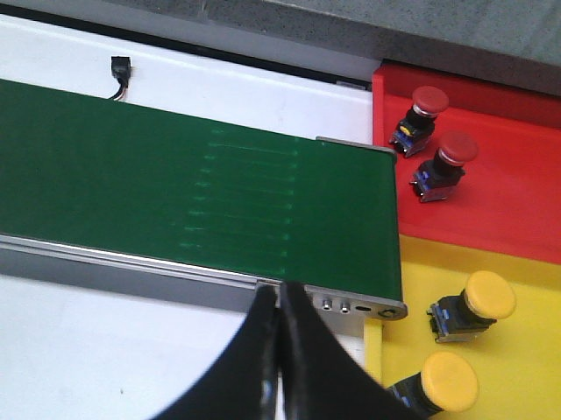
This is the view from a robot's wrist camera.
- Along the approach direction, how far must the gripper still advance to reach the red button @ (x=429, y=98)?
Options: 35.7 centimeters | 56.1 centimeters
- 35.7 centimeters
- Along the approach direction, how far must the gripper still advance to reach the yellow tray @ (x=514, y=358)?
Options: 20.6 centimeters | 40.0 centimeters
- 20.6 centimeters
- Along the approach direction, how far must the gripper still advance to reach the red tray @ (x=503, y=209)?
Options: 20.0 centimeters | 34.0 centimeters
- 34.0 centimeters
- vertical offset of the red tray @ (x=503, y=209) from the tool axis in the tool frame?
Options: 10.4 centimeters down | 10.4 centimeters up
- 10.4 centimeters down
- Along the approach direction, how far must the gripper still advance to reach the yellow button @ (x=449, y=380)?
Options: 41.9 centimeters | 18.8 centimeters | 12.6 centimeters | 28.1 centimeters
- 12.6 centimeters
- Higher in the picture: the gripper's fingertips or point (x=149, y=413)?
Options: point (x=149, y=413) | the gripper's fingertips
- the gripper's fingertips
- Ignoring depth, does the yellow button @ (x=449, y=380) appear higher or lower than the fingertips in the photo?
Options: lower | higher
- lower
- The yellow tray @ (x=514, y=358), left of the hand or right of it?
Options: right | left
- right
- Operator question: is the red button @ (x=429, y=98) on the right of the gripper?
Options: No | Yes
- Yes
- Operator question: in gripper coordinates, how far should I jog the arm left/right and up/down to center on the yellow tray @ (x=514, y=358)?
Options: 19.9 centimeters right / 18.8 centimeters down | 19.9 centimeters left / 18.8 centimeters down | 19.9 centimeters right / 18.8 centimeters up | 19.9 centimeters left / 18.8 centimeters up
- 19.9 centimeters right / 18.8 centimeters down
